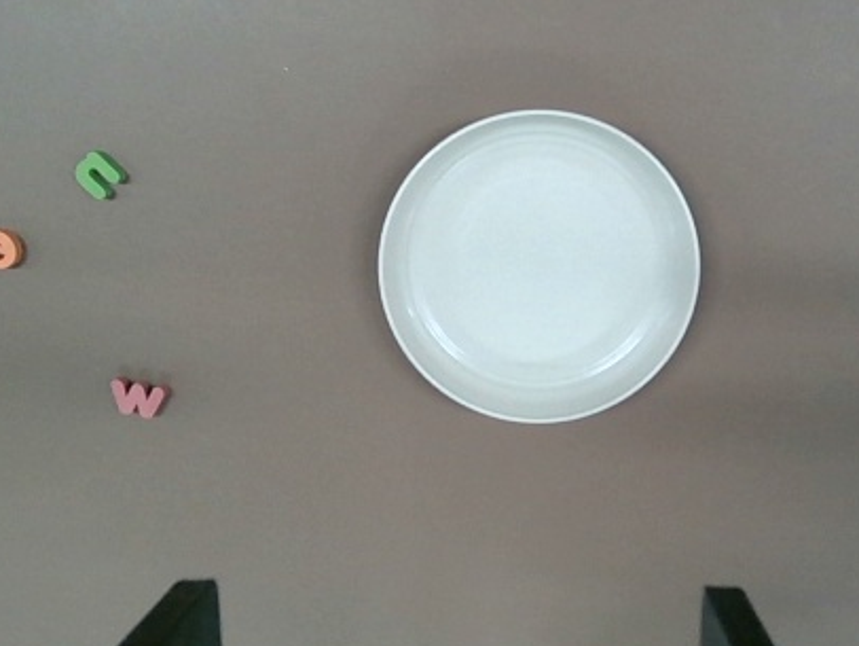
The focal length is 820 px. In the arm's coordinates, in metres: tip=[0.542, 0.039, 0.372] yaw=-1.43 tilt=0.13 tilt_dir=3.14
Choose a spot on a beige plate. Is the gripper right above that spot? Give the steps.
Beige plate: pixel (542, 265)
Spot straight below the gripper: (509, 258)
Offset right in the picture: about 0.022 m
Offset up in the picture: about -0.005 m
Picture right, in the arm's axes = (cos(yaw), sin(yaw)) = (cos(-1.43), sin(-1.43)) = (0.140, -0.990)
Picture up, in the arm's axes = (-sin(yaw), cos(yaw)) = (0.990, 0.140)
Move = offset right * picture right + offset up * picture up = 0.022 * (0.140, -0.990) + (-0.005) * (0.990, 0.140) = (-0.002, -0.022) m
Goal = tip + move = (0.542, 0.039) + (-0.002, -0.022) = (0.540, 0.017) m
Length of the move = sqrt((-0.002)^2 + (-0.022)^2) = 0.022 m
Lined up (within 0.02 m)? 0.022 >= 0.02, so no
